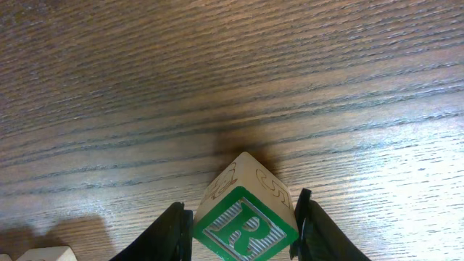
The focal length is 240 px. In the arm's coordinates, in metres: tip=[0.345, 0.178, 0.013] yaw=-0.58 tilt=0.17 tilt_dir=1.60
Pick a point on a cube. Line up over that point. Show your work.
Cube: pixel (245, 228)
Where the gripper would land: (229, 216)
Error right in the picture: about 0.007 m
Error up in the picture: about 0.002 m
Picture right, in the arm's axes = (cos(yaw), sin(yaw)) = (cos(-0.58), sin(-0.58)) = (0.836, -0.548)
Picture up, in the arm's axes = (-sin(yaw), cos(yaw)) = (0.548, 0.836)
Move = error right * picture right + error up * picture up = 0.007 * (0.836, -0.548) + 0.002 * (0.548, 0.836) = (0.007, -0.002) m
Target = tip + move = (0.345, 0.178) + (0.007, -0.002) = (0.352, 0.176) m
Length of the move = sqrt(0.007^2 + (-0.002)^2) = 0.007 m
Lined up before moving (within 0.02 m)? 0.007 < 0.02, so yes
